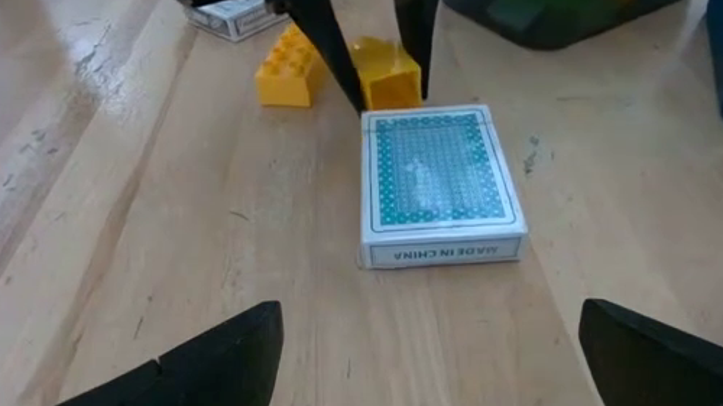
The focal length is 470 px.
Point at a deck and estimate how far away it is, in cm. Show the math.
Pixel: (443, 185)
Edge pixels: (360, 191), (510, 181)
Apparent span = √((510 - 360)² + (191 - 181)²) = 150 px
Real span ≈ 6.5 cm
Distance = focal length × real span / apparent span = 470 × 6.5 / 150 = 20.4 cm
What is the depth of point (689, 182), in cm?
22.6
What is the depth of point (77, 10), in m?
0.41
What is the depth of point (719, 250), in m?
0.20
